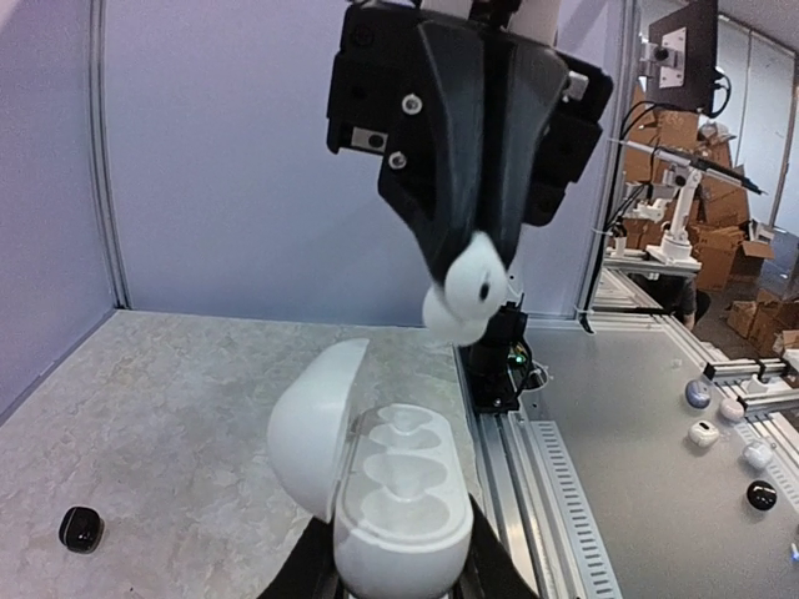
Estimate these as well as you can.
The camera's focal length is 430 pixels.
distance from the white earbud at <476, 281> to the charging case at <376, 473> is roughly four centimetres
